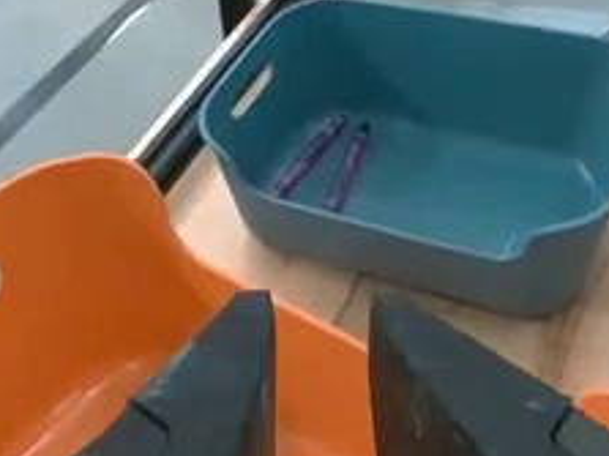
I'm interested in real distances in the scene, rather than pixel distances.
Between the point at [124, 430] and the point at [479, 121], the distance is 46 centimeters.
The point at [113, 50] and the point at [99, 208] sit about 188 centimeters from each other.
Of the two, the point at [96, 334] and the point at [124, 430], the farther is the point at [96, 334].
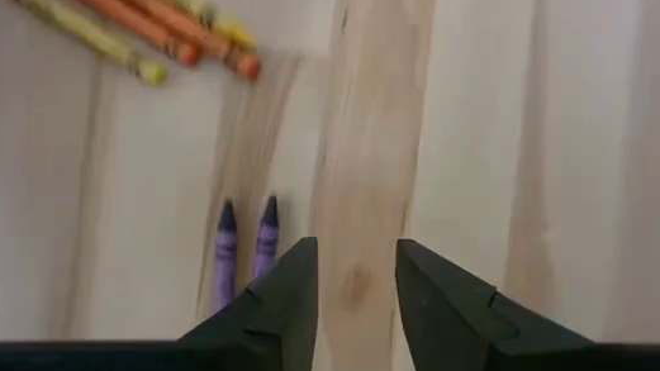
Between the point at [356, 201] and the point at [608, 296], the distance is 12 centimeters.
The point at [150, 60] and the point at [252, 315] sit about 15 centimeters from each other.
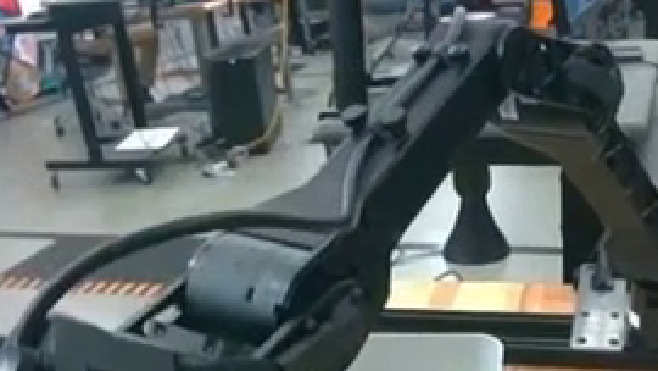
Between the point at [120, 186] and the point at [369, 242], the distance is 426 centimeters.
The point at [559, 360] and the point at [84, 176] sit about 431 centimeters from each other.
